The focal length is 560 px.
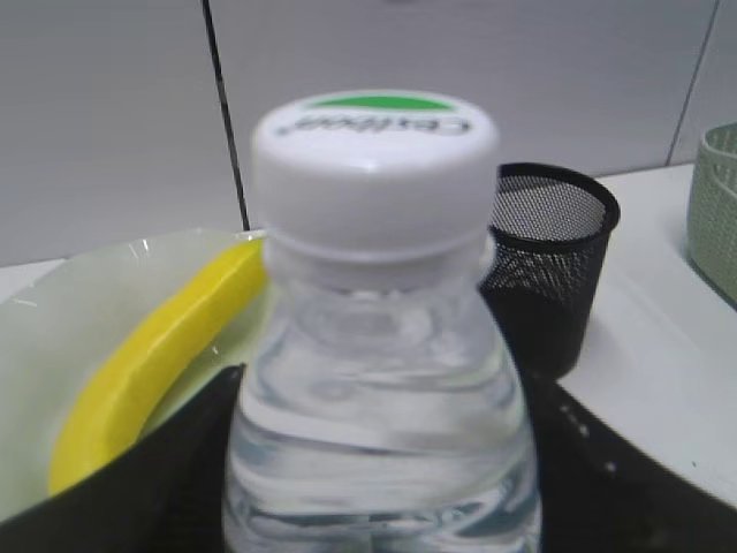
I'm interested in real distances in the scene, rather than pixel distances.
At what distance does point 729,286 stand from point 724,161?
0.084 metres

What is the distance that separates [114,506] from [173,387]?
0.275 meters

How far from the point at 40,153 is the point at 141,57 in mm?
99

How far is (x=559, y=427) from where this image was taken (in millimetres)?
92

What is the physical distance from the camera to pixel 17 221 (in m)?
0.416

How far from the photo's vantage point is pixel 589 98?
474 millimetres

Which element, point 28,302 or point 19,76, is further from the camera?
point 19,76

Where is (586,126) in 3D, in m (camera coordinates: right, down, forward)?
(0.187, -0.112, 0.490)

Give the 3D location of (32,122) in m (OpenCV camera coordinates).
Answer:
(-0.223, -0.089, 0.380)

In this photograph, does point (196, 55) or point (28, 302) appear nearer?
point (28, 302)

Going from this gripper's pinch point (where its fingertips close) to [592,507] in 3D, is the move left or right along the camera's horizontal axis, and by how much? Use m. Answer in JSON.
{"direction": "right", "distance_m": 0.028}

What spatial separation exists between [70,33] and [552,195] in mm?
312

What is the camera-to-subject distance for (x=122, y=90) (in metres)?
0.382

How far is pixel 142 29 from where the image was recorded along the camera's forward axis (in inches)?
14.33

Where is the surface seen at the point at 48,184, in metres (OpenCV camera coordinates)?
(-0.227, -0.050, 0.406)

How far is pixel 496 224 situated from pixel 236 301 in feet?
0.535

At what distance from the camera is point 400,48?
41.2 cm

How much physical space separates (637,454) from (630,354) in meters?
0.291

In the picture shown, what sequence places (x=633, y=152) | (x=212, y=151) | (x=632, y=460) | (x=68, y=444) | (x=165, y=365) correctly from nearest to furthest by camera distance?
(x=632, y=460), (x=68, y=444), (x=165, y=365), (x=212, y=151), (x=633, y=152)

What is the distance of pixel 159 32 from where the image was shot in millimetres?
368

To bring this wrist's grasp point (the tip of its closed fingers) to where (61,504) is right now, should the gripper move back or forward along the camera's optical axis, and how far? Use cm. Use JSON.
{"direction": "back", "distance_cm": 4.9}

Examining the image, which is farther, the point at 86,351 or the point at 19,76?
the point at 19,76

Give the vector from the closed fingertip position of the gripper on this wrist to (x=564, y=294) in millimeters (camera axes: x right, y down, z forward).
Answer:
(99, -15, 176)

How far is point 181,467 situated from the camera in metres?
0.081

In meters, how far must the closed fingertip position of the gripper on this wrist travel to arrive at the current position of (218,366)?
0.244

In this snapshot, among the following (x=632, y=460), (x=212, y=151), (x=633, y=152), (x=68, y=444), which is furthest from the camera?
(x=633, y=152)

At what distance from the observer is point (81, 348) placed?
33.3cm
